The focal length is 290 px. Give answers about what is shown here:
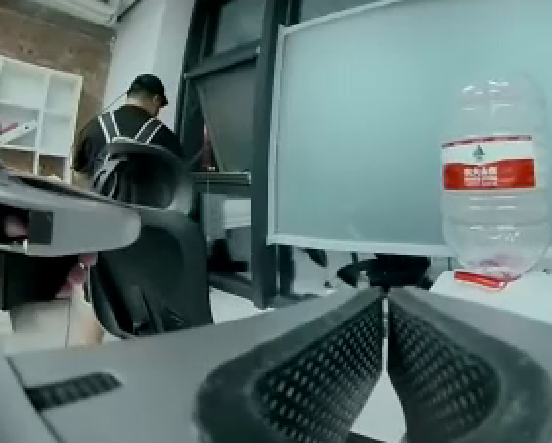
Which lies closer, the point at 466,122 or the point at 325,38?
the point at 466,122

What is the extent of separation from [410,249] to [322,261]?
1.791 ft

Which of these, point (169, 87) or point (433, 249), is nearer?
point (433, 249)

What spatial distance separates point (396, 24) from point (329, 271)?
1.289 meters

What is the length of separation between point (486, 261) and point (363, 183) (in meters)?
0.842

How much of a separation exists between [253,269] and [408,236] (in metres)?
0.869

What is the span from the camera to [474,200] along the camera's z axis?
1.518 ft

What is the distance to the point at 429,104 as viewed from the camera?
3.305 ft

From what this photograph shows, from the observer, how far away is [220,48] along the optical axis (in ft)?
6.468

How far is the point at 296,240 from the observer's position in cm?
158.0

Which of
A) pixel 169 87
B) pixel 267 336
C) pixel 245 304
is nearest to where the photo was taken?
pixel 267 336

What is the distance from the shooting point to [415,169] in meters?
1.103

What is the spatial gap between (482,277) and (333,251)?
3.473 feet

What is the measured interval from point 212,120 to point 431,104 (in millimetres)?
1487

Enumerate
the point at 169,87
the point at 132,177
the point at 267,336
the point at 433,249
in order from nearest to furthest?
the point at 267,336, the point at 132,177, the point at 433,249, the point at 169,87

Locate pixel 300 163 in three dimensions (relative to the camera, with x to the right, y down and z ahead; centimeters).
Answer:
(11.6, -28.7, 150.3)

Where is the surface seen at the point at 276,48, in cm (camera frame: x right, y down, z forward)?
(-4.9, -93.6, 149.3)

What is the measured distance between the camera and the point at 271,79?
59.99 inches

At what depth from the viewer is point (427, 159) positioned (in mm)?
1059

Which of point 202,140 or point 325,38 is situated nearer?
point 325,38

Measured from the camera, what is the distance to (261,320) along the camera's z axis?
3.90 inches

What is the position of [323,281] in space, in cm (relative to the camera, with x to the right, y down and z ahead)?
(24.6, 32.6, 164.6)

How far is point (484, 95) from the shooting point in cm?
41.9
